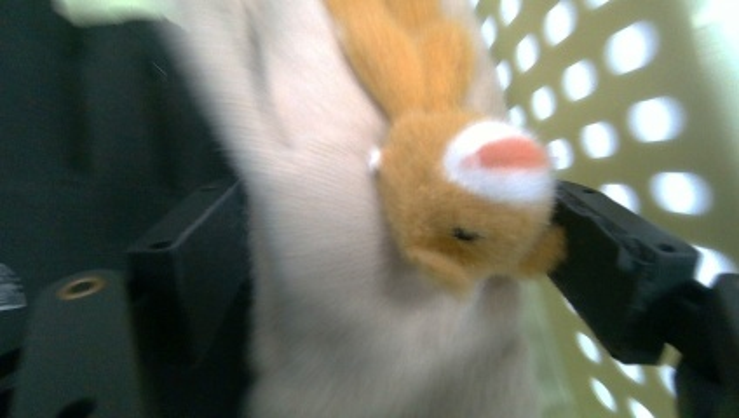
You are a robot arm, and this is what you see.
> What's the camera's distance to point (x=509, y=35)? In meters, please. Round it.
0.16 meters
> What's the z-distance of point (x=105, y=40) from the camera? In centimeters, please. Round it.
13 centimeters
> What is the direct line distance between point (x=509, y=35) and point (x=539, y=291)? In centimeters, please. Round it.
10 centimeters
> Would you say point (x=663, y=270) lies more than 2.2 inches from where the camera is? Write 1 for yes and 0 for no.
1
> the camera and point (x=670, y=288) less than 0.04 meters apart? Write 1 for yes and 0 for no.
0
